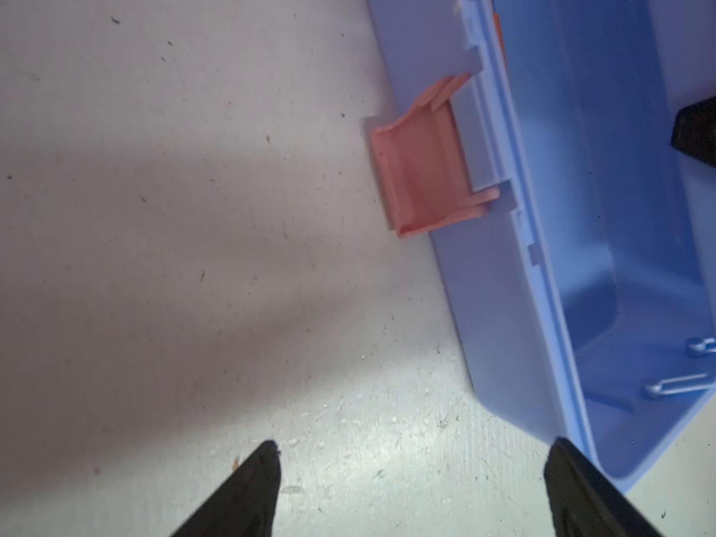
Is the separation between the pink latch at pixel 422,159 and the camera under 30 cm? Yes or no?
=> yes
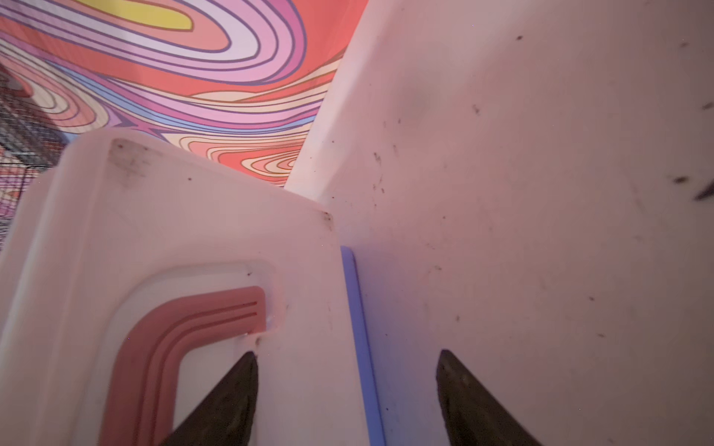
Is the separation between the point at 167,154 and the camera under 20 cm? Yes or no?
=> yes
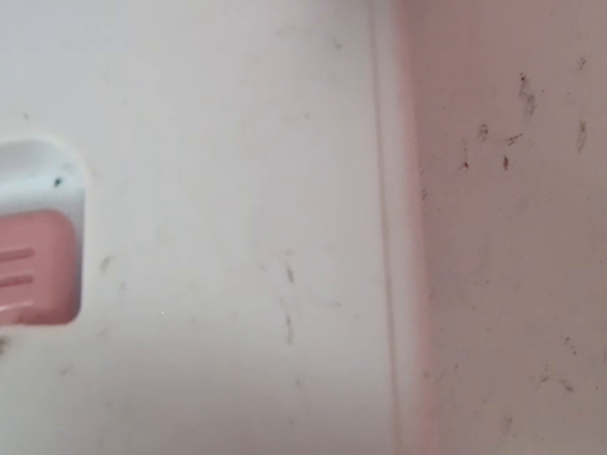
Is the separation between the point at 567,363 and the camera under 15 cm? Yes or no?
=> no
